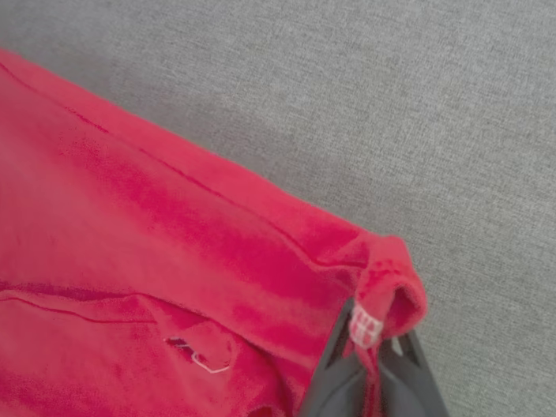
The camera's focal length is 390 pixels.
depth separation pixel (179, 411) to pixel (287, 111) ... 3.5 centimetres.
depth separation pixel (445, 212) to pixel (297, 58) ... 4.1 centimetres.
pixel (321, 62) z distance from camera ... 22.2 centimetres.
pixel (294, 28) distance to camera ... 23.2 centimetres.
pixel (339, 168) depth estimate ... 20.2 centimetres.
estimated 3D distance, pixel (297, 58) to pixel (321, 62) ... 1.4 centimetres.
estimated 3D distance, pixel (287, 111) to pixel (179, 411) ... 15.5 centimetres.
